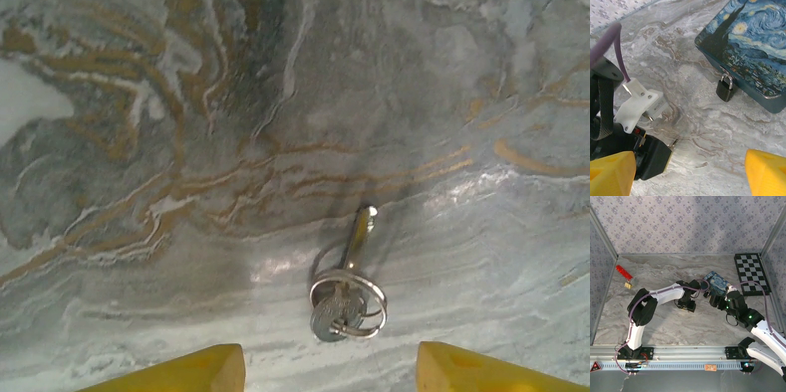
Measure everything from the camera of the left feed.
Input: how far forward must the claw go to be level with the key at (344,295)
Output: 1.5 centimetres.
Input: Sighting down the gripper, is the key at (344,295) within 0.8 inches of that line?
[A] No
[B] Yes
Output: B
